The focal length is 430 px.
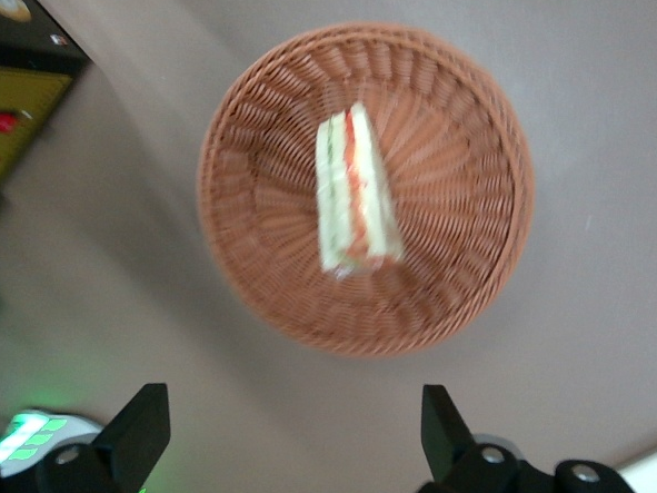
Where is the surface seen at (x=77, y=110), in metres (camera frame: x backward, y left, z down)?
(-0.457, 0.266, -0.144)

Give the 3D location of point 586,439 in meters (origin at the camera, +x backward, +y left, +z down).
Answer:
(-0.454, -0.276, 0.206)

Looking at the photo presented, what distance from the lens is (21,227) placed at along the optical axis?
20.19 inches

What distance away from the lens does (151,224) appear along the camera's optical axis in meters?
0.479

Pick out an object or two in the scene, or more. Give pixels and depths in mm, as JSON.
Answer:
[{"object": "sandwich", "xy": [355, 191], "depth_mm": 331}, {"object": "basket", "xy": [461, 146], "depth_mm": 385}]

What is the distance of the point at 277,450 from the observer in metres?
0.535

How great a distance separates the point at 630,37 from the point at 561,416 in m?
0.365

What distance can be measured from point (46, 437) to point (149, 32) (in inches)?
19.77

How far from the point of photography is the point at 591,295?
41.1cm

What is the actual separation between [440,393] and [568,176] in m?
0.328

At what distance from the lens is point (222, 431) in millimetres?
543

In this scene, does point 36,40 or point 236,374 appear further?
point 236,374

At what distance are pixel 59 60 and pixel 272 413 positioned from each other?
43.4 centimetres

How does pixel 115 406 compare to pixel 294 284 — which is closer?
pixel 294 284

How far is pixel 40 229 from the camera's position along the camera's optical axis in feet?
1.668

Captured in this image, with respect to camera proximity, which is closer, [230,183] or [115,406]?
[230,183]

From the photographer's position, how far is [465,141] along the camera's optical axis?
384 mm

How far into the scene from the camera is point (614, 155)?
374 millimetres
